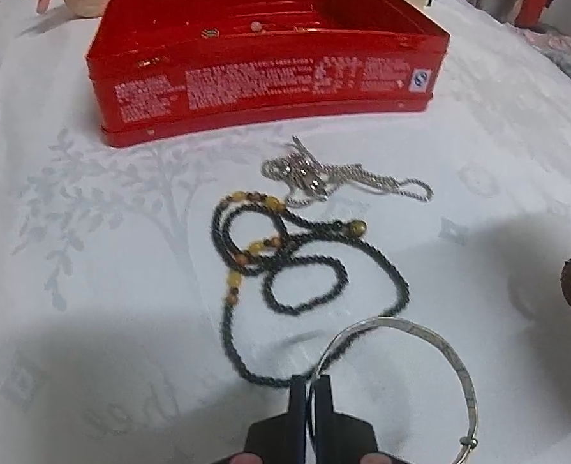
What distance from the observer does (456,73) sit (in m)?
0.351

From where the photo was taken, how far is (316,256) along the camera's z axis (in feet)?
0.631

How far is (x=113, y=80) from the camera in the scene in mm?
208

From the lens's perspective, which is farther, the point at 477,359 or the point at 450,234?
the point at 450,234

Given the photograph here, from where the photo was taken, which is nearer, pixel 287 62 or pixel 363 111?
pixel 287 62

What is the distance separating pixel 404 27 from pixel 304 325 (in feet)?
0.895

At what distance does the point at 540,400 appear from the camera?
14.8 cm

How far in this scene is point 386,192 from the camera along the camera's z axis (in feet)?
0.749

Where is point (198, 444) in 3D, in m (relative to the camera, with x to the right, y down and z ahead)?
(-0.036, 0.082, 0.136)

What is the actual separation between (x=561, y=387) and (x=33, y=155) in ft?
1.202

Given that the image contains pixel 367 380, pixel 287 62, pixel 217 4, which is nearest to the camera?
pixel 367 380

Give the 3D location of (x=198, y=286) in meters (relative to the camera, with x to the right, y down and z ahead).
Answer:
(-0.041, 0.025, 0.182)

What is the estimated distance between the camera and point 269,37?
218mm

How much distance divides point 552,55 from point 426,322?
3.327ft

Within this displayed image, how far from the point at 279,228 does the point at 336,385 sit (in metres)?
0.085

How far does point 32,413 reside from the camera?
0.448 feet

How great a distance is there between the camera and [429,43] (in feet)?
0.796

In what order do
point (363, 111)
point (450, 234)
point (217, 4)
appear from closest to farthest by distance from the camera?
point (450, 234) → point (363, 111) → point (217, 4)

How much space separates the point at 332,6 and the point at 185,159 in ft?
0.992

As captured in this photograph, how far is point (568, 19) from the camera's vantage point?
76.24 inches

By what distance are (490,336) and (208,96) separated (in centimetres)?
21.5

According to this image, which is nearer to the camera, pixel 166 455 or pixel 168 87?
pixel 166 455

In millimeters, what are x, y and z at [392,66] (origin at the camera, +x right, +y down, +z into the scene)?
(73, -119, 252)
